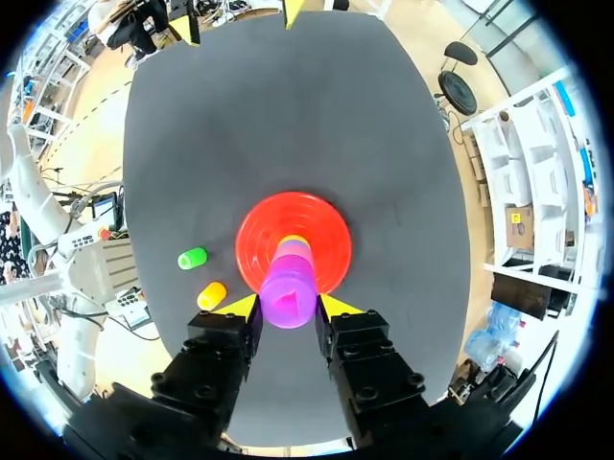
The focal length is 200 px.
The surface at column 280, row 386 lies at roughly 12 in from the camera.
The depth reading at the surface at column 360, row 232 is 12 in.
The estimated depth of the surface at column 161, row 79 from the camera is 12 in.
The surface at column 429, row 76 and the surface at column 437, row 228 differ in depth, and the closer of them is the surface at column 437, row 228.
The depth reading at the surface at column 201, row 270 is 12 in.
